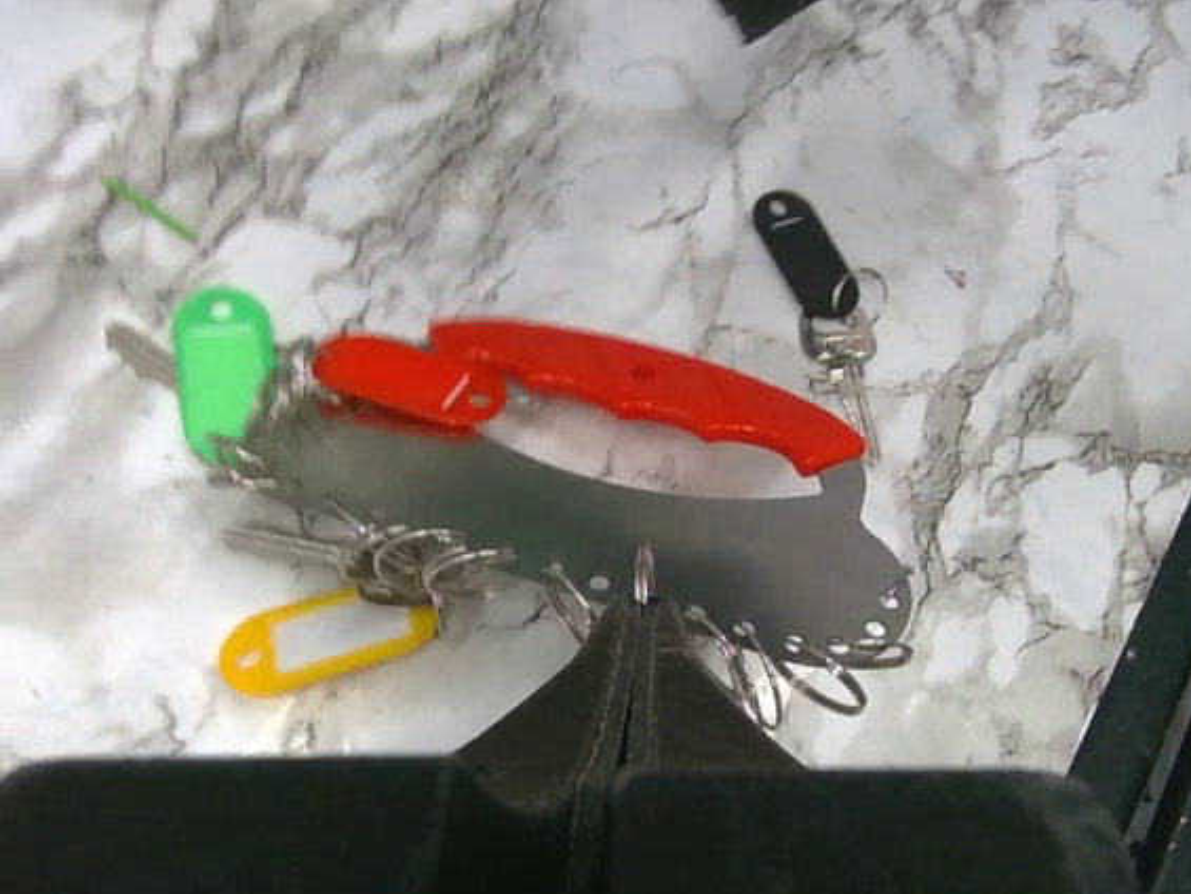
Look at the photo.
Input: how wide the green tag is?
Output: roughly 2.2 cm
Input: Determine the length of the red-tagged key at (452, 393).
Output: roughly 4.4 cm
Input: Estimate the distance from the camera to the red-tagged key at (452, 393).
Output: roughly 18.9 cm
